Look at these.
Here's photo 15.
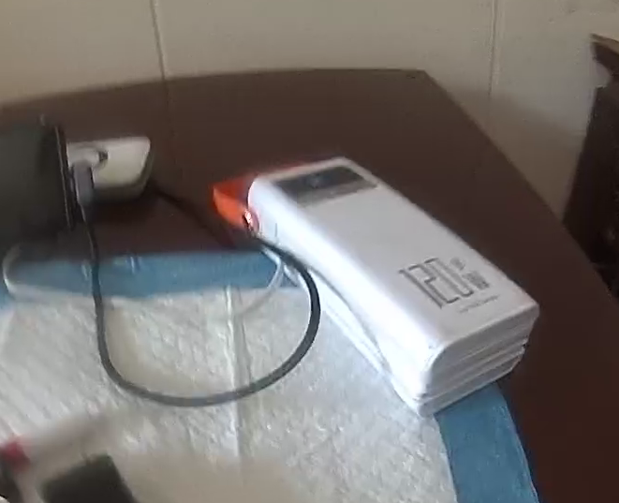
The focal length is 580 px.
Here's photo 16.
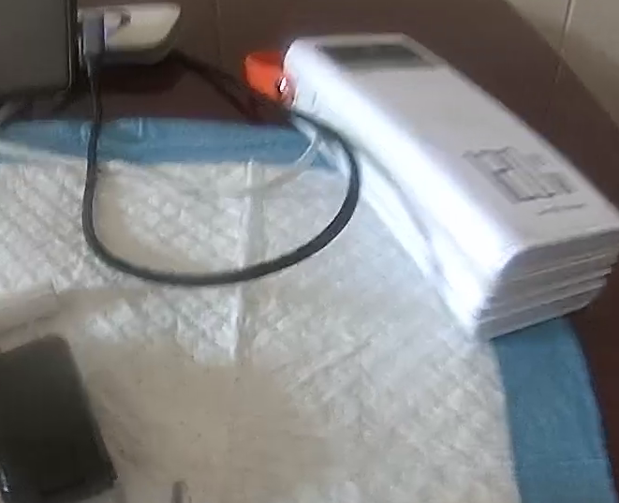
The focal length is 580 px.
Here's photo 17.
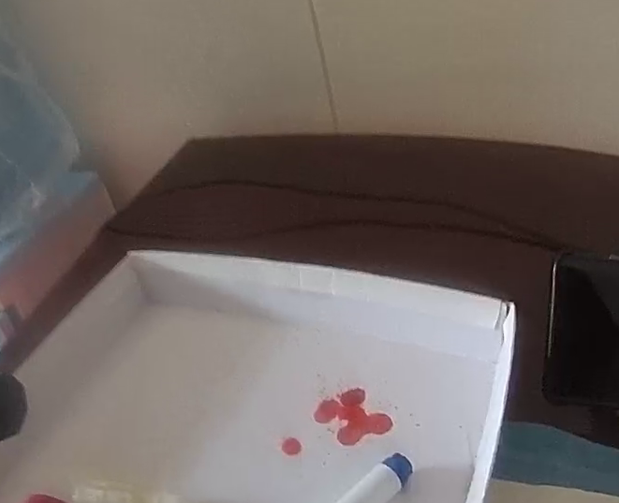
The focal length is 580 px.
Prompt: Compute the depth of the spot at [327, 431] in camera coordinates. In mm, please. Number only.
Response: 282

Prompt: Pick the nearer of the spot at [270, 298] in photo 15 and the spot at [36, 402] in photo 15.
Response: spot at [36, 402] in photo 15

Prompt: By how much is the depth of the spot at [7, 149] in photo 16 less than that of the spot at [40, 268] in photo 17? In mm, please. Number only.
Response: 399

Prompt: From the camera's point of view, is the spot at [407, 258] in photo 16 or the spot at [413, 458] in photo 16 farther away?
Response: spot at [407, 258] in photo 16

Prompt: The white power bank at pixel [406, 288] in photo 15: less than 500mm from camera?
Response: Yes.

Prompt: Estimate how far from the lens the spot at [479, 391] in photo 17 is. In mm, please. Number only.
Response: 293

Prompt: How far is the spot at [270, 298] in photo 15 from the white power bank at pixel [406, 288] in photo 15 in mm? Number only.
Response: 81

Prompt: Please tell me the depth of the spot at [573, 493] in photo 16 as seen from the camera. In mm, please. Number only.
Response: 146

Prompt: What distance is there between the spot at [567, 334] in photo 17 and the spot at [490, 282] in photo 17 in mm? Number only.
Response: 109

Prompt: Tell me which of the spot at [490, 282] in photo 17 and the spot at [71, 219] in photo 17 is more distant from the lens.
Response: spot at [71, 219] in photo 17

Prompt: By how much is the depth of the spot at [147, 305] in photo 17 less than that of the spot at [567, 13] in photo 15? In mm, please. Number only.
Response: 230

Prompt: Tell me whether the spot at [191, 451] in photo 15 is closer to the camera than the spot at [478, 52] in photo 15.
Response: Yes.

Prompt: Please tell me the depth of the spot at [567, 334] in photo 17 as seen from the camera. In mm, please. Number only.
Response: 262

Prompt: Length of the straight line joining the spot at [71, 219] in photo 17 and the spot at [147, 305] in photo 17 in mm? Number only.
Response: 360

